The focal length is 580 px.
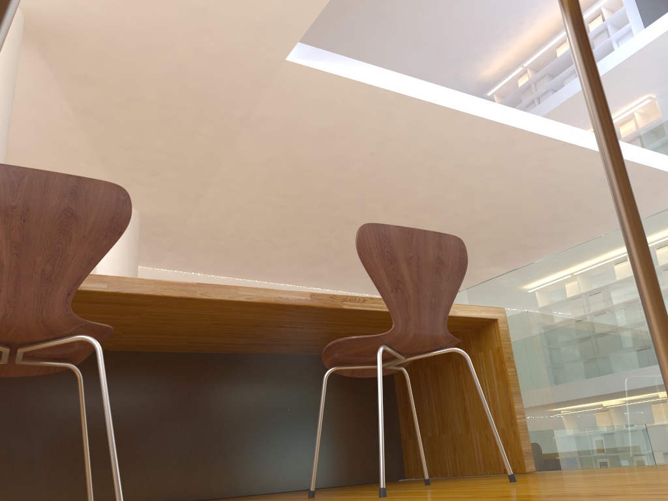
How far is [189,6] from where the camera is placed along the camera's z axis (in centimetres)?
400

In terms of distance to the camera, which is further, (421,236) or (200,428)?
(200,428)

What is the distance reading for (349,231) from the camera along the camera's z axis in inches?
296

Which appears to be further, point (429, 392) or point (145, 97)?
point (145, 97)

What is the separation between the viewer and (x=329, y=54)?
4.82 metres

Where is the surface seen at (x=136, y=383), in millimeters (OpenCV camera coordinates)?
(-751, 506, 2195)

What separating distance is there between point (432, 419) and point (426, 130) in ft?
11.7

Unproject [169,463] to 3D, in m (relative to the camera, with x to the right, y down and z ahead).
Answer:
(-0.61, 0.79, 2.16)

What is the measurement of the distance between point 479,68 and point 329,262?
5.49 metres

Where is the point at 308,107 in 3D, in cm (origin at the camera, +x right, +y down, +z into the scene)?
(-23, -128, 516)

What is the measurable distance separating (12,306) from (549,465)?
1.84 m

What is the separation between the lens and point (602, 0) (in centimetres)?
927

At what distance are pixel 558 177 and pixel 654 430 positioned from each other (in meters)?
4.98

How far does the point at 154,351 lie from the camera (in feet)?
7.45

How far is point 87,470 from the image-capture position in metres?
1.35

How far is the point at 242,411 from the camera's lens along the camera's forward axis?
2359 mm

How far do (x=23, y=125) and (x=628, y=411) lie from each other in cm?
505

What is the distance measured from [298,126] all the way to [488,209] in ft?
9.37

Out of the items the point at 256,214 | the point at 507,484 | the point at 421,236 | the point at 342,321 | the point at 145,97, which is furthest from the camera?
the point at 256,214

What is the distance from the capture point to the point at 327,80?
15.9 feet

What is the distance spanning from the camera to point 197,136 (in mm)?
5395

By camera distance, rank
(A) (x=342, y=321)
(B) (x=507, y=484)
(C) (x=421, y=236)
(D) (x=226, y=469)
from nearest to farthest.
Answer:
(B) (x=507, y=484), (C) (x=421, y=236), (A) (x=342, y=321), (D) (x=226, y=469)

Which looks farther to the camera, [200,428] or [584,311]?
[200,428]
